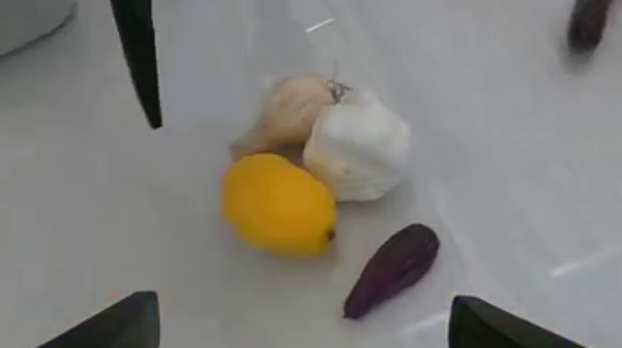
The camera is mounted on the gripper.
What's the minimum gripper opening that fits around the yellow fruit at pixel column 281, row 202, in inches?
2.4
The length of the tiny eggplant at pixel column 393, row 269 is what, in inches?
2.4
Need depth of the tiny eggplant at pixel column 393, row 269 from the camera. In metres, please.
0.271
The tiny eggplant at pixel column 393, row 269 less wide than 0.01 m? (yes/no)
No.
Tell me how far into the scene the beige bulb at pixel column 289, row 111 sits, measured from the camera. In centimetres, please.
30.1
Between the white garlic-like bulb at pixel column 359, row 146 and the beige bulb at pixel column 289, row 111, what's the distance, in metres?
0.049
